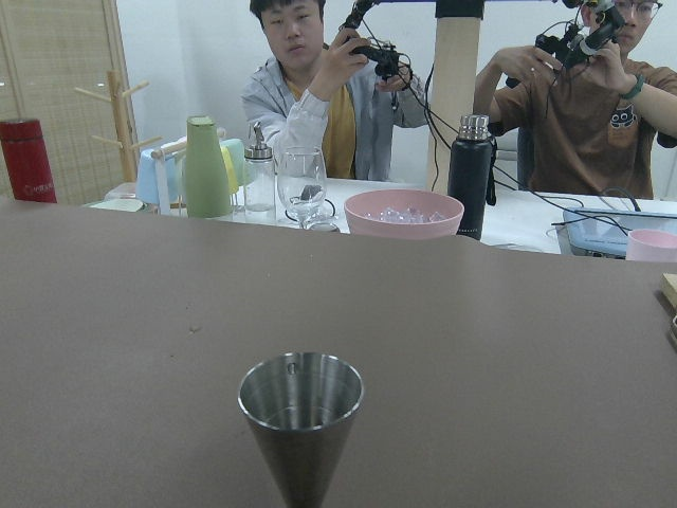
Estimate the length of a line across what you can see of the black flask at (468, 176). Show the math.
Physical size ≈ 6.8 cm
Edges: (449, 174), (488, 178)
Size in pixels = sqrt((488 - 449)^2 + (178 - 174)^2) = 39 px
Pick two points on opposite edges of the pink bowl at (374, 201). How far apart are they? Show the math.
Physical size ≈ 19.3 cm
Edges: (346, 214), (461, 214)
Size in pixels = 461 - 346 = 115 px
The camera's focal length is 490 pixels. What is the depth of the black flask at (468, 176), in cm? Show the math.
Distance from the camera = focal length * physical size / size in pixels = 490 * 6.8 / 39 = 85.4 cm
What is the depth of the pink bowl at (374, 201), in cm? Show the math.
Distance from the camera = focal length * physical size / size in pixels = 490 * 19.3 / 115 = 82.2 cm
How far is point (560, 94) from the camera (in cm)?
143.9
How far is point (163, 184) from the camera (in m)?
0.861
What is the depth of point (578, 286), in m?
0.520
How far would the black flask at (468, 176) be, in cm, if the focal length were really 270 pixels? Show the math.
Distance from the camera = focal length * physical size / size in pixels = 270 * 6.8 / 39 = 47.1 cm
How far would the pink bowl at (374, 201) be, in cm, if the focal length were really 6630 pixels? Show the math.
Distance from the camera = focal length * physical size / size in pixels = 6630 * 19.3 / 115 = 1112.7 cm
